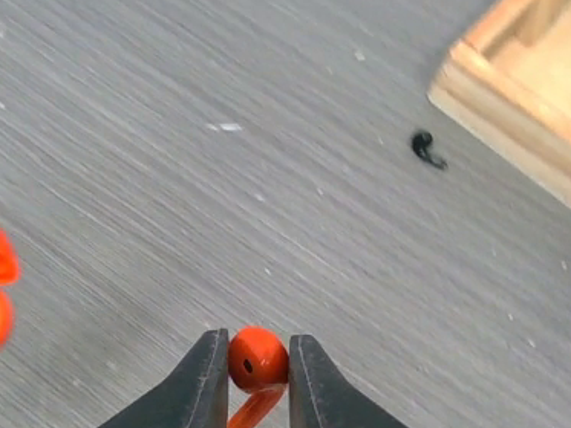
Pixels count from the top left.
Input: Could you estimate how far the spot at (460,335) is from the camera?
Output: 38.6 centimetres
Input: Between the spot at (184,405) and the spot at (133,254), which is at greater depth?
Output: the spot at (133,254)
Input: Work out how far the spot at (531,421) is from the camera's viewpoint.
Output: 36.5 centimetres
Input: Can you tell how far the spot at (141,330) is from the camera?
Output: 36.6 centimetres
Input: How far from the camera would you say the spot at (251,349) is?
Output: 13.9 centimetres
Input: Estimate how far from the lens the spot at (502,343) is.
Output: 38.6 centimetres
Input: What is the direct line distance between the spot at (133,254) and the spot at (251,349)?
Output: 26.4 centimetres
